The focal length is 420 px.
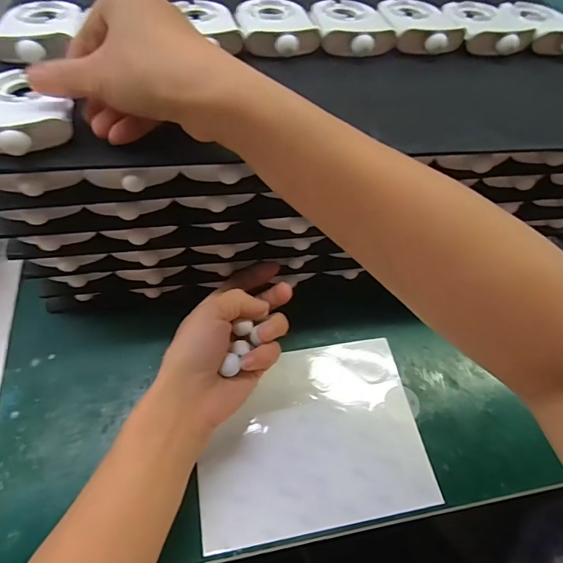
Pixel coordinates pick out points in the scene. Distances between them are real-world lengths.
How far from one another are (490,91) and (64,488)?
1.407 feet

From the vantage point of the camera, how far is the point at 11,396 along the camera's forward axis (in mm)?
337

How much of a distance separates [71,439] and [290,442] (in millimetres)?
166

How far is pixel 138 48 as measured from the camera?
0.201m

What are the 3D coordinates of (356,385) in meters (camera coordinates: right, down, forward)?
(0.064, 0.088, 0.356)

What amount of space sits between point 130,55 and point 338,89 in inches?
6.27

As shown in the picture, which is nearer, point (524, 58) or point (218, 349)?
point (218, 349)

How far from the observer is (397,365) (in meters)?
0.368

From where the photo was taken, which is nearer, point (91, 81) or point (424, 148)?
point (91, 81)

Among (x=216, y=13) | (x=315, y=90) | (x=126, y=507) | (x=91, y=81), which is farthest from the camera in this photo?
(x=216, y=13)

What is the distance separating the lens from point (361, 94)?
0.304 metres

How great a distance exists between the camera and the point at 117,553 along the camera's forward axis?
9.44 inches

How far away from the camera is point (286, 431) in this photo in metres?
0.329

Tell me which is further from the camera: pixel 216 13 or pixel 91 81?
pixel 216 13

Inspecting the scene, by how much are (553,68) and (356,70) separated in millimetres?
179

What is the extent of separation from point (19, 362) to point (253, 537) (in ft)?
0.762

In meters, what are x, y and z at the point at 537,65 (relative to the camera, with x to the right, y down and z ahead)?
(0.220, -0.185, 0.360)

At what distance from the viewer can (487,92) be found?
0.323 m

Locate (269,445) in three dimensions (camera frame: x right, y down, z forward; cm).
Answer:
(-0.9, 12.6, 32.3)

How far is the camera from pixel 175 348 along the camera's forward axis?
0.931 feet

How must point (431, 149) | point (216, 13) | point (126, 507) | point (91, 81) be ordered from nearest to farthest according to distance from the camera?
point (91, 81) → point (126, 507) → point (431, 149) → point (216, 13)

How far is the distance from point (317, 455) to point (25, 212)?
10.57 inches

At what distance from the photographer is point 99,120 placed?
254 millimetres
